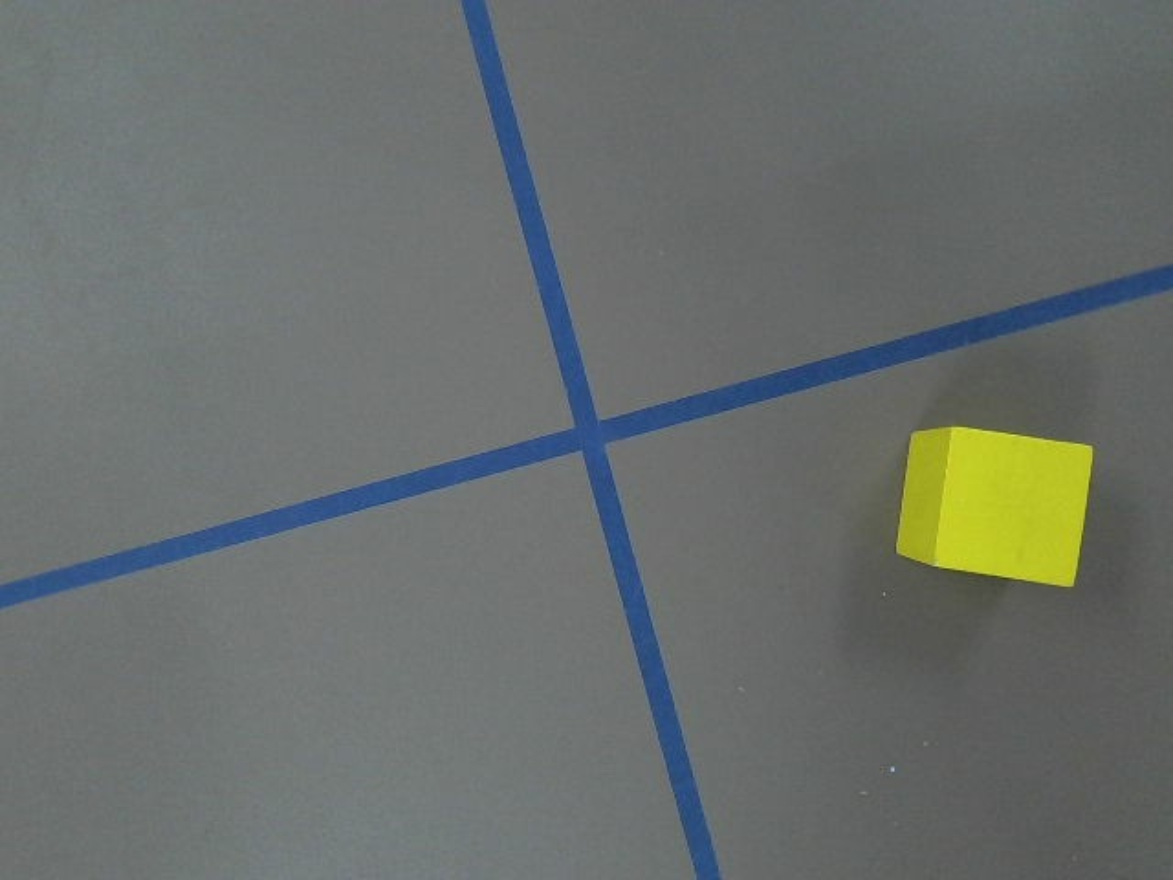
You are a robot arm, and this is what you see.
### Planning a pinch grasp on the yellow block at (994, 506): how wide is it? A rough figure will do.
0.07 m

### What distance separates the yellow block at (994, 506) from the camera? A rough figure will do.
0.30 m

